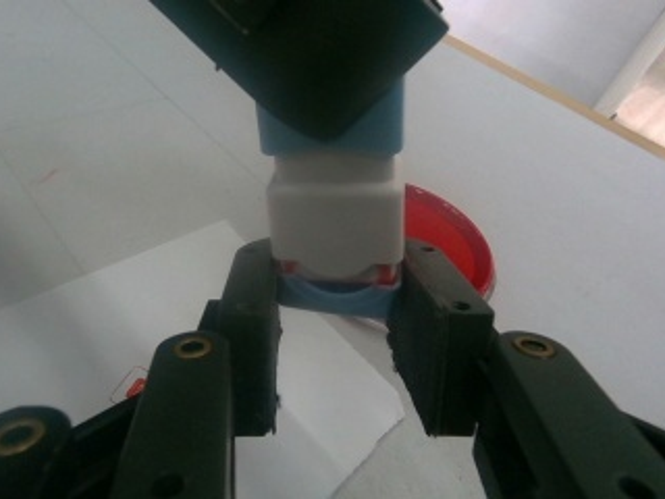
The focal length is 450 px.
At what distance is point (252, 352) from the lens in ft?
0.231

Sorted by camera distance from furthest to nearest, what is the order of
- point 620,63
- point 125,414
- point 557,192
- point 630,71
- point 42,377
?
1. point 630,71
2. point 620,63
3. point 557,192
4. point 42,377
5. point 125,414

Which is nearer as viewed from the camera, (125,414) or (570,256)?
(125,414)

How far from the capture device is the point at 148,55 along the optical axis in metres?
0.272

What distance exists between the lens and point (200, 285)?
163 millimetres

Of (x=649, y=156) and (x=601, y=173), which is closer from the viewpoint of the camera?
(x=601, y=173)

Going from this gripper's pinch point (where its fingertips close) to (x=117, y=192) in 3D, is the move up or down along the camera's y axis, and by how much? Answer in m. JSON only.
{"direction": "up", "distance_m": 0.031}

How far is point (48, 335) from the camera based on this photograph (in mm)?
133

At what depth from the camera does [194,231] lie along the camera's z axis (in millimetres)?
180

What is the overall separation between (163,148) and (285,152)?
16.9 cm

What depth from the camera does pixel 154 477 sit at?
4.5 centimetres

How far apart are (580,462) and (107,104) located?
0.247 metres

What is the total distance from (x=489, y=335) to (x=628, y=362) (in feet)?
0.525

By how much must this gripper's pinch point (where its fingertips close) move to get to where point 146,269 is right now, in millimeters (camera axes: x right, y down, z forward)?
(-68, 1, 48)

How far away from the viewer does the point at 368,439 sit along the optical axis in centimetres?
14.0

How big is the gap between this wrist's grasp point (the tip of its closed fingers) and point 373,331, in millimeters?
65

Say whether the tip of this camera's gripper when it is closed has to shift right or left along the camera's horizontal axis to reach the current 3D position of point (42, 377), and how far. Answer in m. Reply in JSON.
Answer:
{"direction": "left", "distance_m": 0.084}

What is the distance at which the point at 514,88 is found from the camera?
390 millimetres

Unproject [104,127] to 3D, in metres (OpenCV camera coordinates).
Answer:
(-0.111, -0.060, 0.212)

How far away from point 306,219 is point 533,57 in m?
1.699

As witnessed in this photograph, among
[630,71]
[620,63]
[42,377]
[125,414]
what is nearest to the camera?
[125,414]

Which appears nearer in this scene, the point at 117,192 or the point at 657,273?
the point at 117,192

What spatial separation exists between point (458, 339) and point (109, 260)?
134mm

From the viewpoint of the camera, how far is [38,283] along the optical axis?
0.475 ft

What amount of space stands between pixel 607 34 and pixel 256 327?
168.5cm

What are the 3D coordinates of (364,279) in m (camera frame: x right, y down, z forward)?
(0.006, 0.006, 0.084)

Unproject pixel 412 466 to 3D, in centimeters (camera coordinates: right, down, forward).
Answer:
(2.4, 6.6, 13.9)
